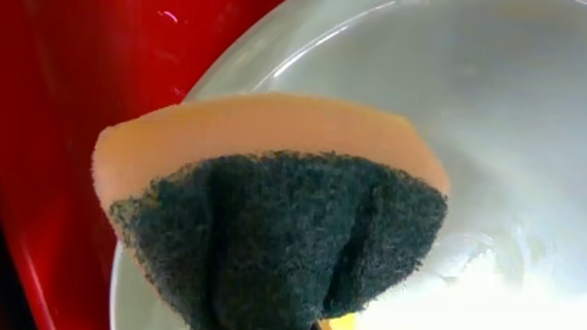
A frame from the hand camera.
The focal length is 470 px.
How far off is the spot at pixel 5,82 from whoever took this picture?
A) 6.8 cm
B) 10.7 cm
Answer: B
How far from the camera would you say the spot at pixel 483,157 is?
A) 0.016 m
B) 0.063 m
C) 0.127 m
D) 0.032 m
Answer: C
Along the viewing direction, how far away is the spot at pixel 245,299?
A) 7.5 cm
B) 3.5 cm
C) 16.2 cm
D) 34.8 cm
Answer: A
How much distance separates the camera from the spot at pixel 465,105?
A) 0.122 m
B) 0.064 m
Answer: A
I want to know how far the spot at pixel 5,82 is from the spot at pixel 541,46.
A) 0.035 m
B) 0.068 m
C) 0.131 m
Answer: C
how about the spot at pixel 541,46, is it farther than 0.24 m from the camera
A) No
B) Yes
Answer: A
